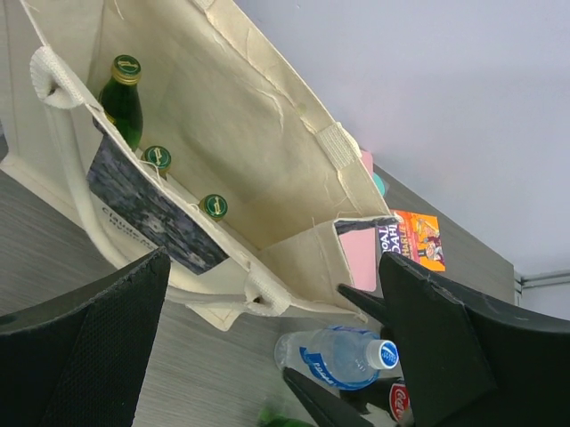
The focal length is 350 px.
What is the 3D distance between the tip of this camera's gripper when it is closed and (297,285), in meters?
0.205

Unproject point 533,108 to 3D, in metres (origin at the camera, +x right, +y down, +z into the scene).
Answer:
(0.411, -0.178, 0.573)

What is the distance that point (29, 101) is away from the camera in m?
0.313

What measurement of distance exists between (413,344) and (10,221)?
47.8 centimetres

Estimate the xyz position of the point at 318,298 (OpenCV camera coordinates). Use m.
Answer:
(0.029, 0.074, 0.311)

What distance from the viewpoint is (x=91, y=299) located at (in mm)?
90

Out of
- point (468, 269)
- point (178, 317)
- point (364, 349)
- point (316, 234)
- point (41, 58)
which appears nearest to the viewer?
point (41, 58)

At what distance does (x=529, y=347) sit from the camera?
63mm

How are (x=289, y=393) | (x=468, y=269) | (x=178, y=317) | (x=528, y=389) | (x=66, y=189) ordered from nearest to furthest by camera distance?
(x=528, y=389)
(x=66, y=189)
(x=178, y=317)
(x=289, y=393)
(x=468, y=269)

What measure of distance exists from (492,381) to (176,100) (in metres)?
0.418

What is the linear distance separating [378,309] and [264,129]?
231 mm

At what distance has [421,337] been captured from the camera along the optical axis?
0.357ft

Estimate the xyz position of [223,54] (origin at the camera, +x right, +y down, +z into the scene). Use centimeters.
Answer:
(-5.8, -15.0, 32.5)

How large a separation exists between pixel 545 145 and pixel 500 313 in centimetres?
70.3

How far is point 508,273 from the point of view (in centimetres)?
93.6

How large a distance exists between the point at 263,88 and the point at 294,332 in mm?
384

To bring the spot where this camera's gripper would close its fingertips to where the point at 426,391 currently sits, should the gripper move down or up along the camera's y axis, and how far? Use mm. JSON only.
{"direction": "down", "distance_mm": 36}

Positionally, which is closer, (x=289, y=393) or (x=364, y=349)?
(x=364, y=349)

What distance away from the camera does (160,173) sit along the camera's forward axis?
1.124ft

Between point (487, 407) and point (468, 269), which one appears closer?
point (487, 407)

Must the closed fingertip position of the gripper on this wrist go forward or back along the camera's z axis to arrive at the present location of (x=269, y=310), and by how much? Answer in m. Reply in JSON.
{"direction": "forward", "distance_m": 0.096}

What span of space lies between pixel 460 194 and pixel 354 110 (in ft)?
1.063

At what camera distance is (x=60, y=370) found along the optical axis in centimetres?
7.4

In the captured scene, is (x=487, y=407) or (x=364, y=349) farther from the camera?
(x=364, y=349)

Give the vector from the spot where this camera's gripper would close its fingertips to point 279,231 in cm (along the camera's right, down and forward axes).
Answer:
(-0.6, 0.3, 31.1)

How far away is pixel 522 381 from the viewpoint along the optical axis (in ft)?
0.215

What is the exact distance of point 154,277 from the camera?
0.430 ft
